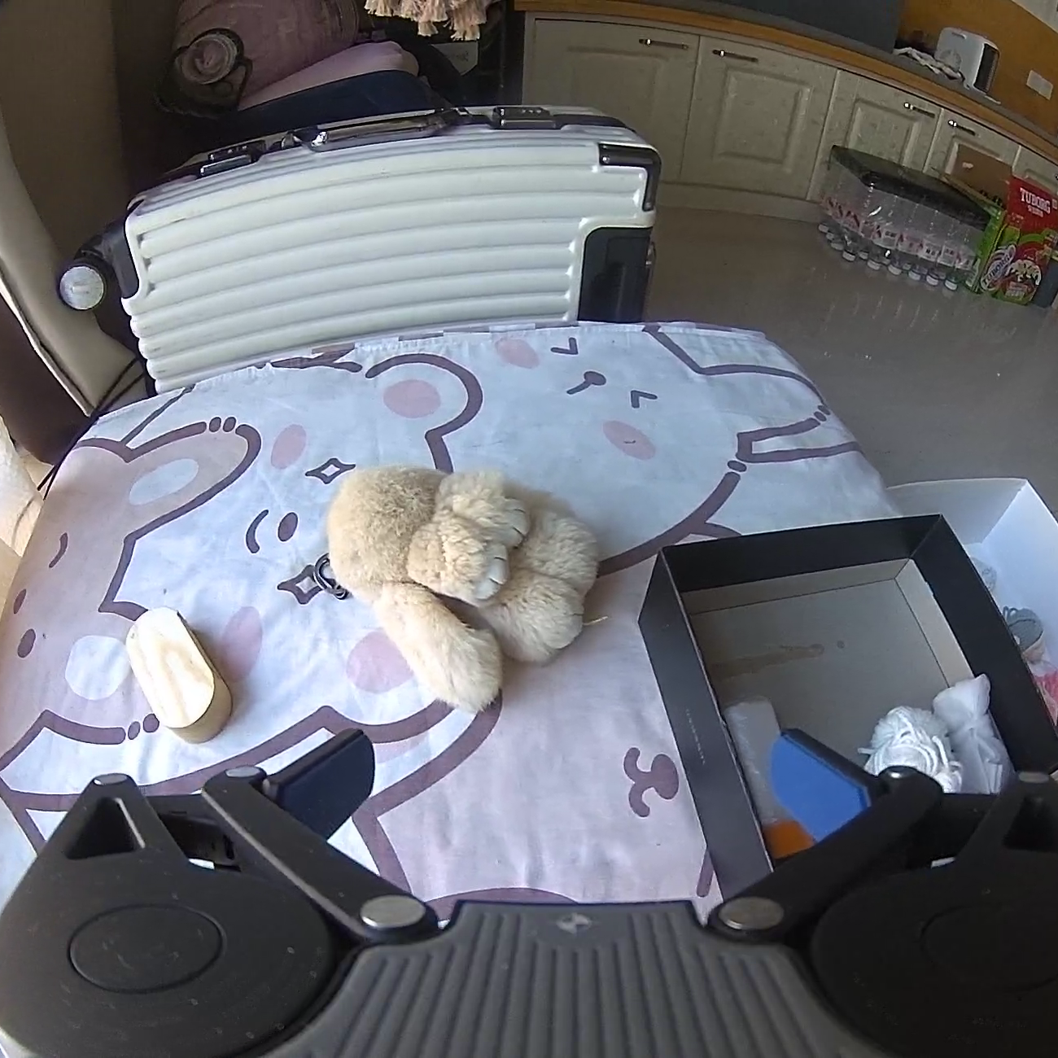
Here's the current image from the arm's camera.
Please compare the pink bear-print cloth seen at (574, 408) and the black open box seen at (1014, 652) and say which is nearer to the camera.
The black open box.
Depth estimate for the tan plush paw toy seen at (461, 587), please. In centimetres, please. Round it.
About 29 centimetres.
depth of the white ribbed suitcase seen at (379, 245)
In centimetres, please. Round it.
About 42 centimetres.
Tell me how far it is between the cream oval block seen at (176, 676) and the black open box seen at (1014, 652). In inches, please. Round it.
About 19 inches.
